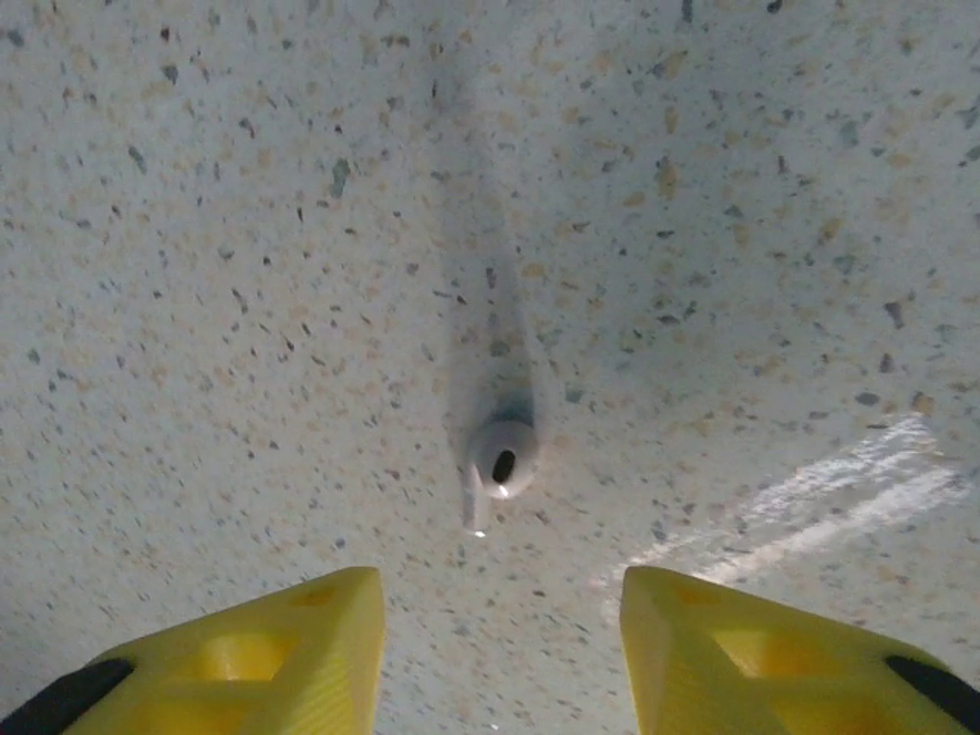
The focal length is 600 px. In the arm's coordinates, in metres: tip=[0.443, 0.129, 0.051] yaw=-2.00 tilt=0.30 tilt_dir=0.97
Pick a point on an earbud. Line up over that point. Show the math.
Earbud: at (498, 457)
Spot straight below the gripper: (552, 468)
Gap right in the picture: about -0.008 m
Gap up in the picture: about 0.010 m
Picture right, in the arm's axes = (cos(yaw), sin(yaw)) = (cos(-2.00), sin(-2.00)) = (-0.416, -0.909)
Picture up, in the arm's axes = (-sin(yaw), cos(yaw)) = (0.909, -0.416)
Move = gap right * picture right + gap up * picture up = -0.008 * (-0.416, -0.909) + 0.010 * (0.909, -0.416) = (0.012, 0.003) m
New position = tip + move = (0.443, 0.129) + (0.012, 0.003) = (0.455, 0.132) m
Length of the move = sqrt(0.012^2 + 0.003^2) = 0.012 m
Already lined up (within 0.02 m)? 0.012 < 0.02, so yes
